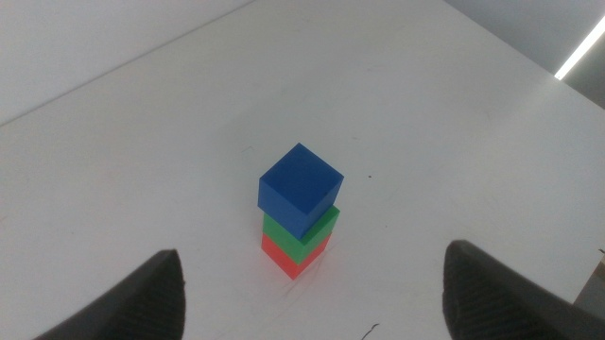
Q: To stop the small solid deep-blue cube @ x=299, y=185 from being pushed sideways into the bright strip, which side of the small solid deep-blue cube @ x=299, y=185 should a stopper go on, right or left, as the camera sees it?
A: right
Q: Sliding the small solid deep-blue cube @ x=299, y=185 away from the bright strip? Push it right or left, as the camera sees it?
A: left
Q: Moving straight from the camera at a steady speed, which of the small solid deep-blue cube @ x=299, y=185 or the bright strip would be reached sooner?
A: the small solid deep-blue cube
